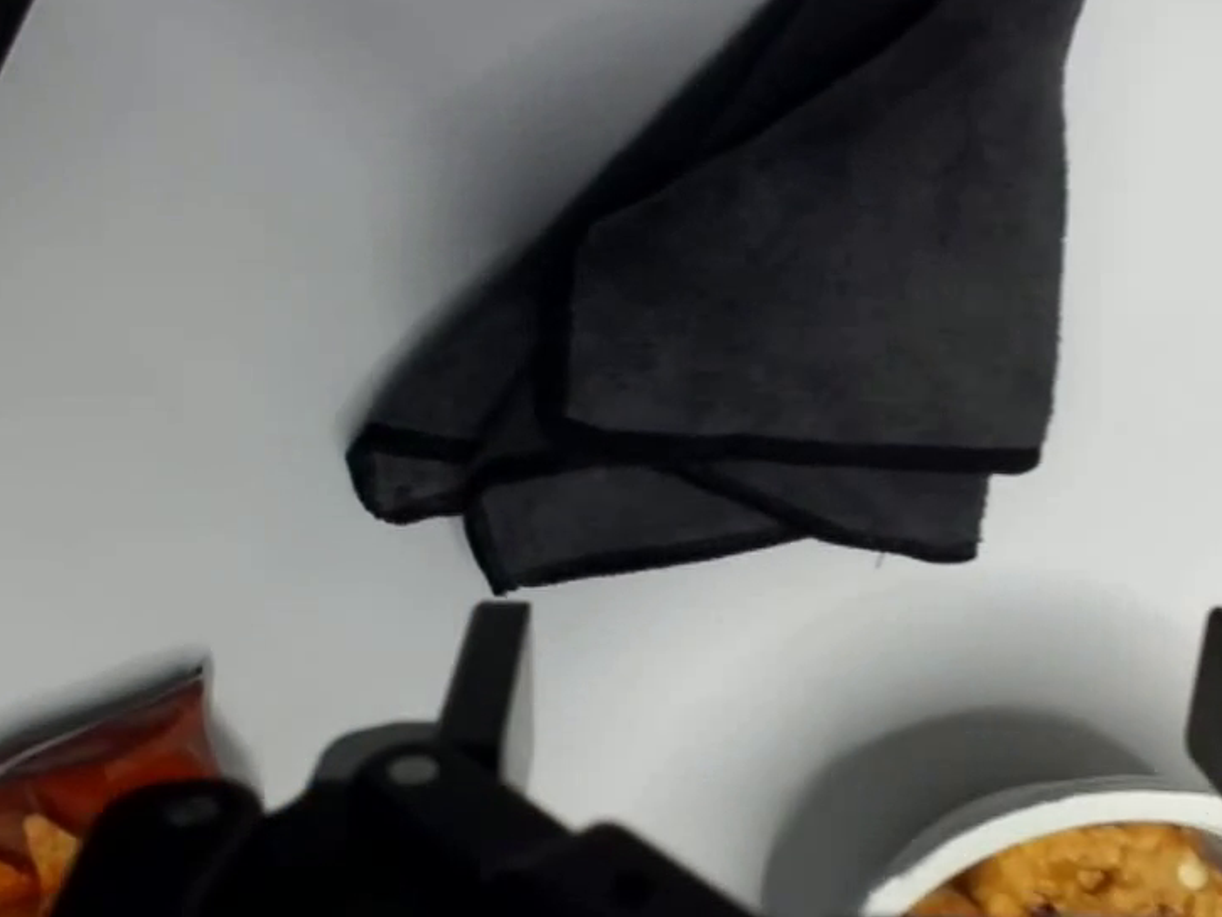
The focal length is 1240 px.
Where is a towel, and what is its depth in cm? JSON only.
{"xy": [835, 284], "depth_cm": 25.8}
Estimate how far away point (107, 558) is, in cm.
32.4
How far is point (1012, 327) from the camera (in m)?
0.272
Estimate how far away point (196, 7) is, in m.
0.288
